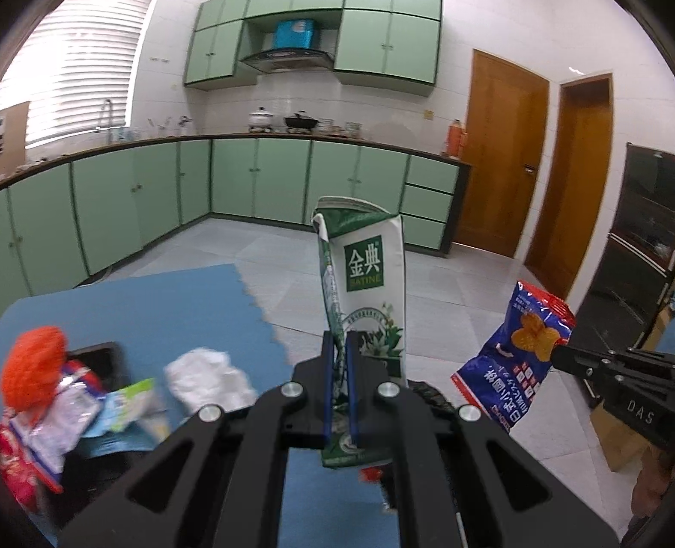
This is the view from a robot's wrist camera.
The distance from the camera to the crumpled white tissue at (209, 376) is 0.6 ft.
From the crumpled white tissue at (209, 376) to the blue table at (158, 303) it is 0.7 ft.
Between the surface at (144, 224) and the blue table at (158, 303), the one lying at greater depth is the surface at (144, 224).
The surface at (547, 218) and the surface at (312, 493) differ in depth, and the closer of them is the surface at (312, 493).
